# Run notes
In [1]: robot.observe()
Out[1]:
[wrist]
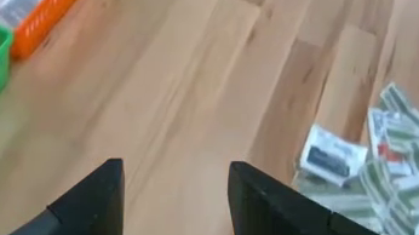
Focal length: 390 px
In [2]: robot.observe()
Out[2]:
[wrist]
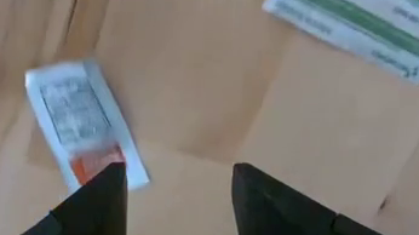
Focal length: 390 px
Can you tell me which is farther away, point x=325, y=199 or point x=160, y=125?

point x=325, y=199

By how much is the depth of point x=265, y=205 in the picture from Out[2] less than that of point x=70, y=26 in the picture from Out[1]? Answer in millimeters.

280 mm

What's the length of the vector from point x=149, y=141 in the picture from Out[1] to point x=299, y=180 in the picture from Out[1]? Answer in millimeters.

130 mm

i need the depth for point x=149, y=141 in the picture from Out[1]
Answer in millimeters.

330 mm

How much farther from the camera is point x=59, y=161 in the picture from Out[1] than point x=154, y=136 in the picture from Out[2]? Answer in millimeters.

137 mm

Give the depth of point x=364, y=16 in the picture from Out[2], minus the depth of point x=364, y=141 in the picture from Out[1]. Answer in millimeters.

-205 mm

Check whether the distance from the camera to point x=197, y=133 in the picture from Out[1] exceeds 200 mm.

yes

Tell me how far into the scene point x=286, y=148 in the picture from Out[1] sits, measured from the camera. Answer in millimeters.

357 mm

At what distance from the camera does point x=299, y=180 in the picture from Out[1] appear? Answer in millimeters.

343 mm

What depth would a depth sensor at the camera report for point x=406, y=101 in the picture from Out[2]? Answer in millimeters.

198 mm

